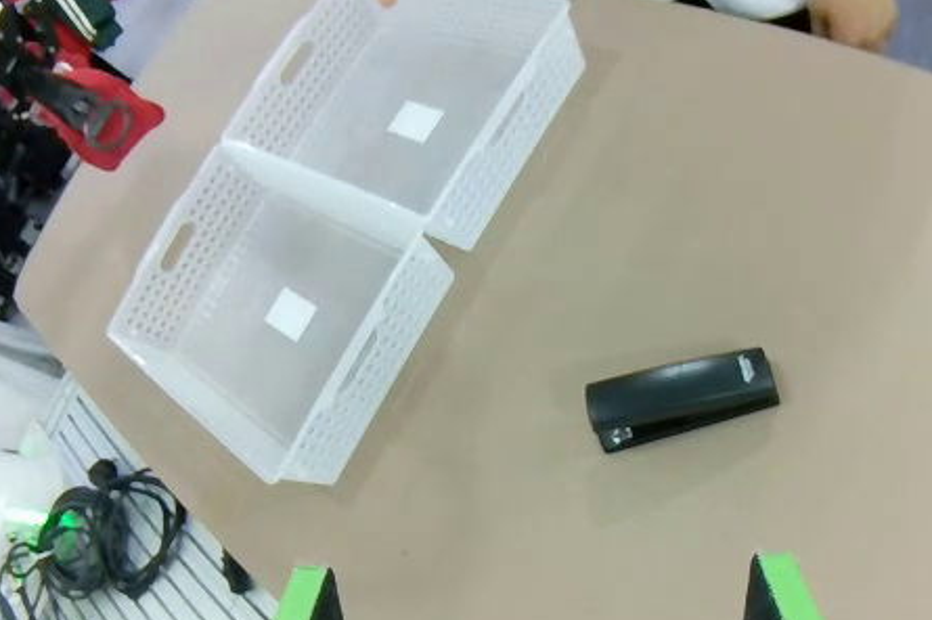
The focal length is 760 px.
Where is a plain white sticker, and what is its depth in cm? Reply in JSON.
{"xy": [417, 118], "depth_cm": 66.7}
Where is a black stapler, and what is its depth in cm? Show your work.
Position in the image: (637, 409)
Edge pixels: (592, 420), (769, 370)
Size in the image = √((769 − 592)² + (420 − 370)²) = 184 px
Real size ≈ 11.2 cm
Depth = focal length × real size ÷ size in the image = 760 × 11.2 ÷ 184 = 46.3 cm
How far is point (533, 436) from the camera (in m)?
0.52
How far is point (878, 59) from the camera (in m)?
0.51
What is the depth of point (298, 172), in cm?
59.8
